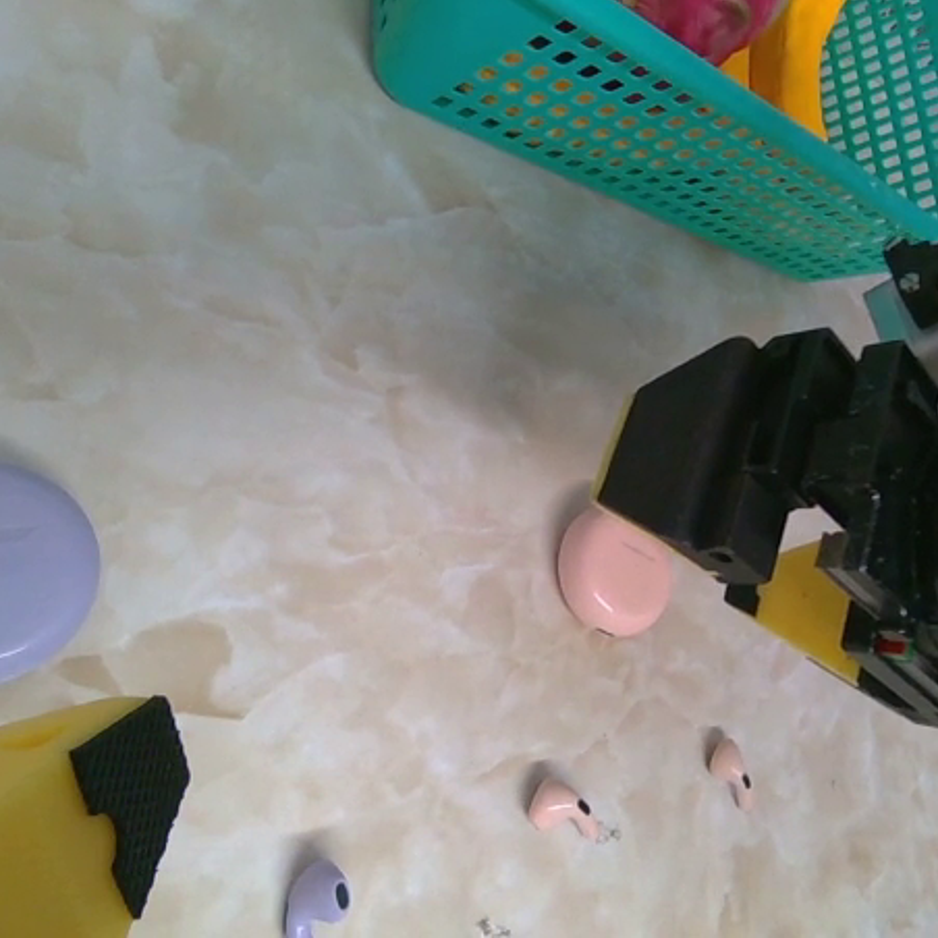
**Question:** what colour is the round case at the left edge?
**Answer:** It's lavender.

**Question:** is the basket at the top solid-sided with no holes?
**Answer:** No, its sides are perforated.

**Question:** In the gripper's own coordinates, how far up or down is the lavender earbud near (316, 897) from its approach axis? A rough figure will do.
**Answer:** 12 cm down

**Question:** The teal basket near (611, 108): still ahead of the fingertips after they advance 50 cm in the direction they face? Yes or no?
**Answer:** no

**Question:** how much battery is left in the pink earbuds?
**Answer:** Can't tell from a photo.

